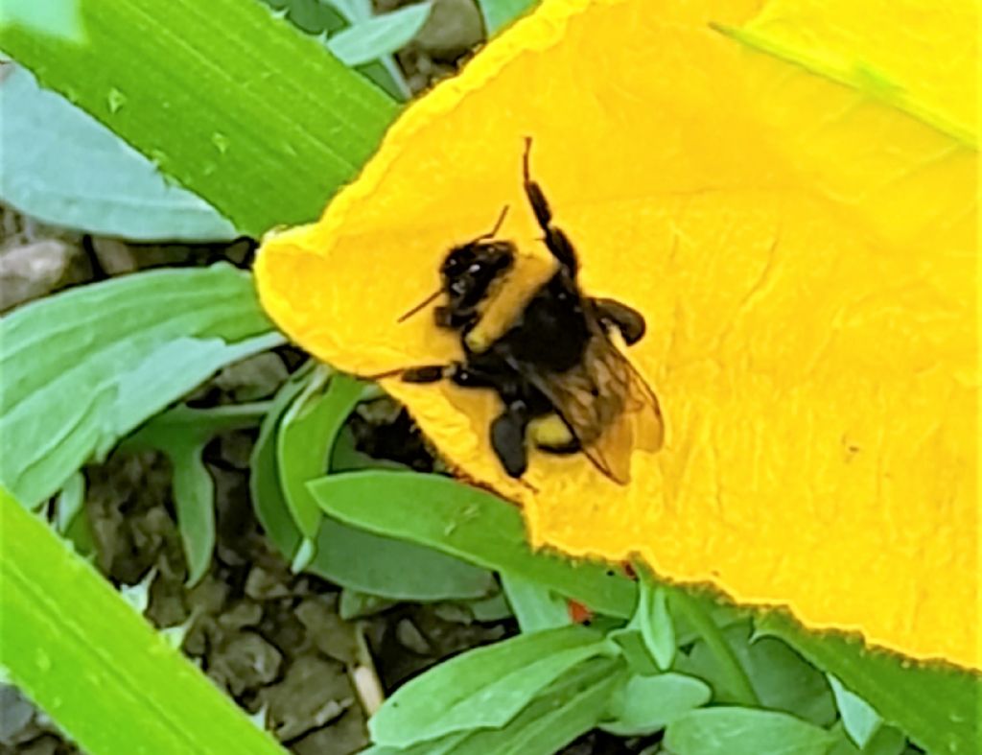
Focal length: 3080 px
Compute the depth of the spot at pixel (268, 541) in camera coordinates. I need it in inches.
9.8in.

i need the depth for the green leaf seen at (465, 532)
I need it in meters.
0.214m.

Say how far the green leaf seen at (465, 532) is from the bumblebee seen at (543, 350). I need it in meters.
0.021m.

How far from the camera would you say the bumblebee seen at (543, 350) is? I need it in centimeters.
19.8cm.

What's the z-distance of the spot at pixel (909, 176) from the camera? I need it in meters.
0.170m.

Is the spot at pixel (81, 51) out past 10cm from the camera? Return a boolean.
True

